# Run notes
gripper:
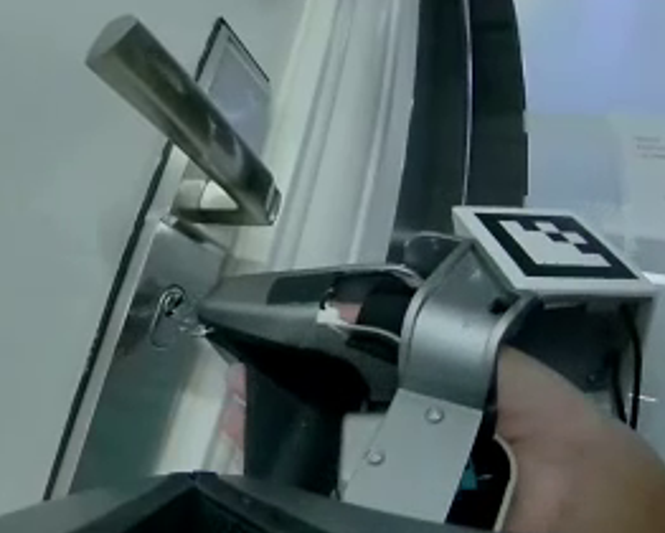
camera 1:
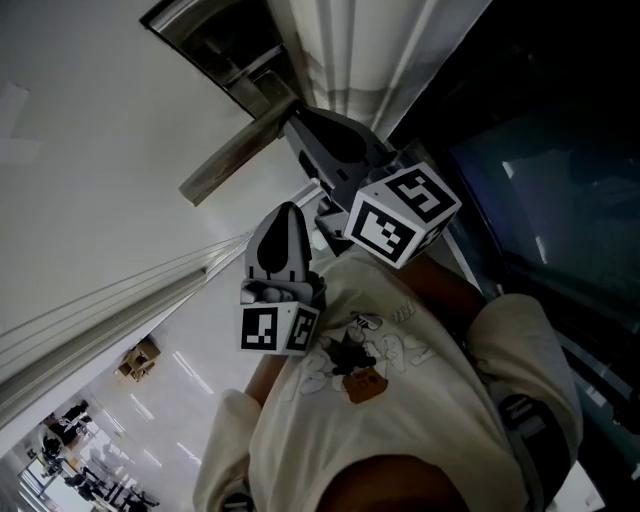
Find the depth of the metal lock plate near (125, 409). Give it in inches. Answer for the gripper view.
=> 7.5 inches.
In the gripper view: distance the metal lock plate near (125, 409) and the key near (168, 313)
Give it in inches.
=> 2.5 inches.
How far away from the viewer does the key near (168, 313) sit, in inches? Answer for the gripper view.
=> 8.4 inches.
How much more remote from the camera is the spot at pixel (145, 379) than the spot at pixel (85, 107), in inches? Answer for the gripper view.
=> 1.7 inches.
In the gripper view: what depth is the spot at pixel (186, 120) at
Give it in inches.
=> 5.8 inches.
